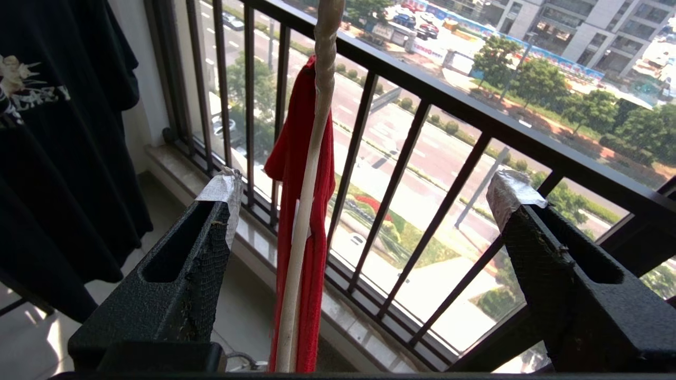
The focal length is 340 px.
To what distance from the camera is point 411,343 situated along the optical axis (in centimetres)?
111.7

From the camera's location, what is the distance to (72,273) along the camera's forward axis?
27.84 inches

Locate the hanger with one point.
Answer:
(307, 200)

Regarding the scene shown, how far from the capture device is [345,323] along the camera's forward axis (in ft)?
3.832

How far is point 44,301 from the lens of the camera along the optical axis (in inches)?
26.33

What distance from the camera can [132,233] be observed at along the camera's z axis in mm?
825
